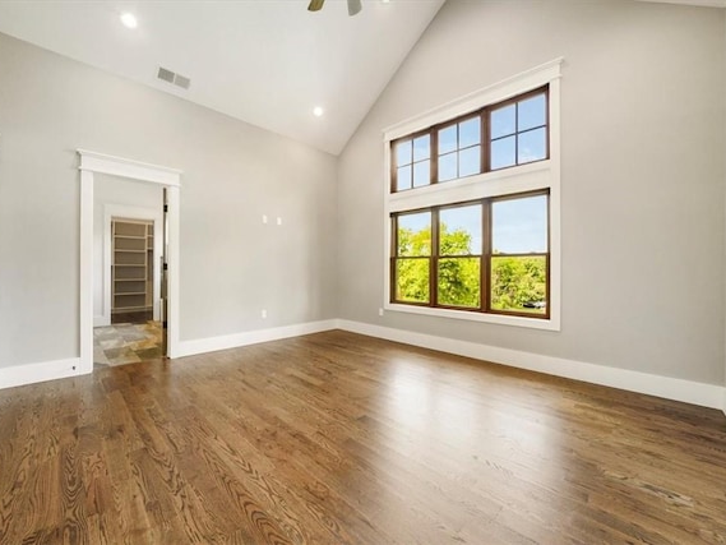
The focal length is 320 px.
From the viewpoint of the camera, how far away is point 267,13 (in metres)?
3.62

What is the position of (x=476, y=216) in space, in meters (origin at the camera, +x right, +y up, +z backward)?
(1.49, 0.74, -4.32)

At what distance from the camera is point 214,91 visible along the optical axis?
165 inches

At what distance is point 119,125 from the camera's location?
3.65 m

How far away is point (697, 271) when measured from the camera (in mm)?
2865

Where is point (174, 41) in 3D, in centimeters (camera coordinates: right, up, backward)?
(-215, 262, -354)

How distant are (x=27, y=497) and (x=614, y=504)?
115 inches

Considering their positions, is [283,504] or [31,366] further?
[31,366]

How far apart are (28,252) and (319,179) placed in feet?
13.4

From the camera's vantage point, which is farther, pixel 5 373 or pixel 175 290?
pixel 175 290

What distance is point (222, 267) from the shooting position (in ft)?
15.0

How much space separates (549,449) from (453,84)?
4347 mm

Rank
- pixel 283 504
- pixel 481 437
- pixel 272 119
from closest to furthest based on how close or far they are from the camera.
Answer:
pixel 283 504 < pixel 481 437 < pixel 272 119

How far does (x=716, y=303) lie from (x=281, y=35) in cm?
516

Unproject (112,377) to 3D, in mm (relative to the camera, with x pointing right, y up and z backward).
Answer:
(-2698, -1125, -3319)

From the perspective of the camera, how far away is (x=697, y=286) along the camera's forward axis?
9.42 ft

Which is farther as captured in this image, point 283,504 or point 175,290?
point 175,290

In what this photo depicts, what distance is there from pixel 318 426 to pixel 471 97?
426 centimetres

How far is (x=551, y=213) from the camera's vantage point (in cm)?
361

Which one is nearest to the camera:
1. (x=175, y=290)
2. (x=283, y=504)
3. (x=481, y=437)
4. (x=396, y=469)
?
(x=283, y=504)

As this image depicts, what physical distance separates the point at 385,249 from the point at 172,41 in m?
3.81

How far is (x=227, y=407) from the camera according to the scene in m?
2.65

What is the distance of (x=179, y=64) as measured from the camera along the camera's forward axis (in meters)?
3.76
